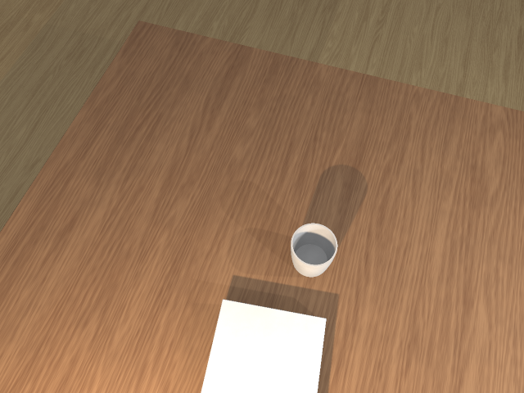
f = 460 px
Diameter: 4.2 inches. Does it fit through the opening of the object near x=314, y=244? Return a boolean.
False
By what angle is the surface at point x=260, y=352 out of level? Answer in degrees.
0 deg
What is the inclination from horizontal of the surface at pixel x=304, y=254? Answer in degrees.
0 deg
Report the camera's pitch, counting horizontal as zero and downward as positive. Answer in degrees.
61 deg
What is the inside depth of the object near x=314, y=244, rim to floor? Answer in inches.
2.7 inches
